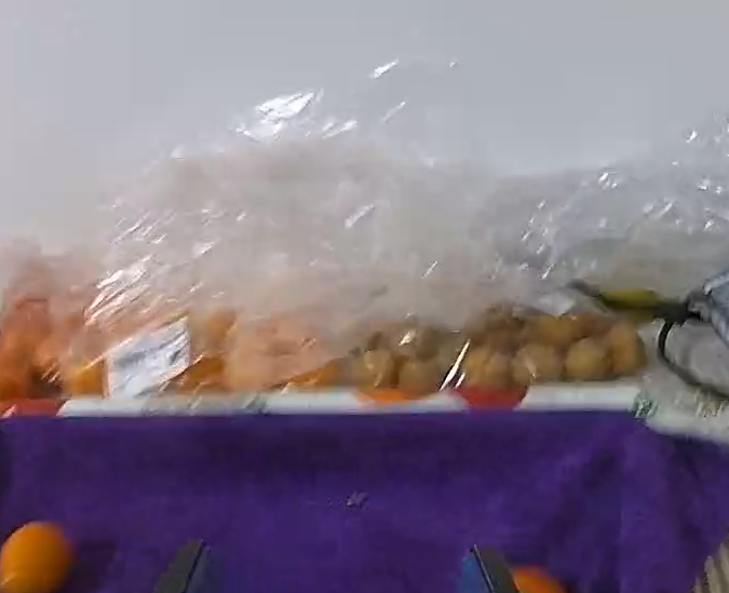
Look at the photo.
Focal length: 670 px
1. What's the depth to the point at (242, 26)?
about 36.8 centimeters
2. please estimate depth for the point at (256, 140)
about 37.0 centimeters
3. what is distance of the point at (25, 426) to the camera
about 31.9 centimeters
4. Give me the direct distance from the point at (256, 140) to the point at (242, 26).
about 7.3 centimeters
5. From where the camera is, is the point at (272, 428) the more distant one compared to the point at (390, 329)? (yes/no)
no
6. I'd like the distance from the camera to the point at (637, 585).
about 19.3 centimeters
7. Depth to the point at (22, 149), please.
about 42.0 centimeters
